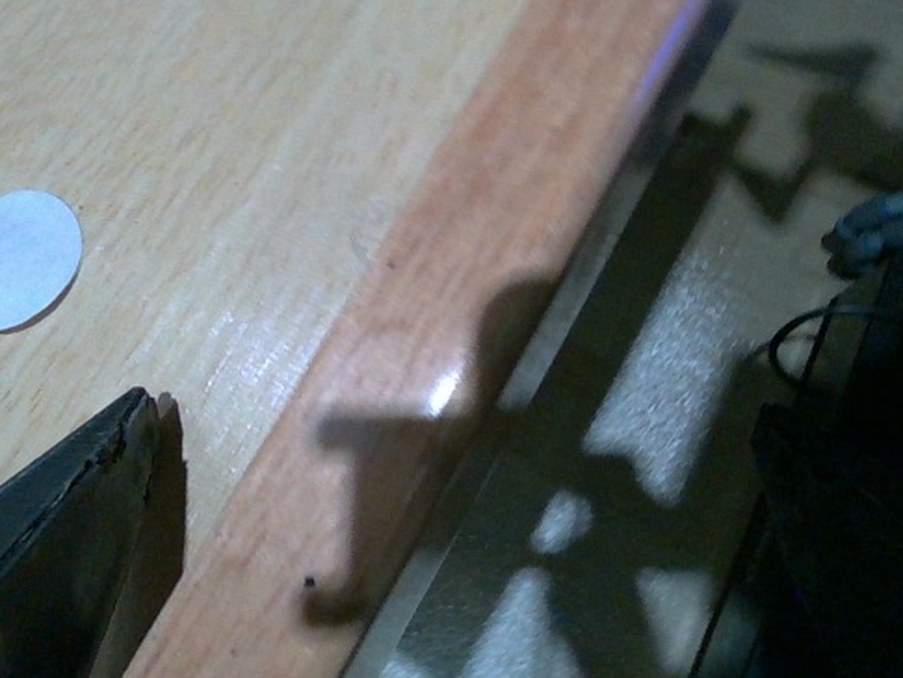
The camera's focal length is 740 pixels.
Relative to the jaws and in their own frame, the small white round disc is 71mm to the left, 11mm up and 30mm forward.
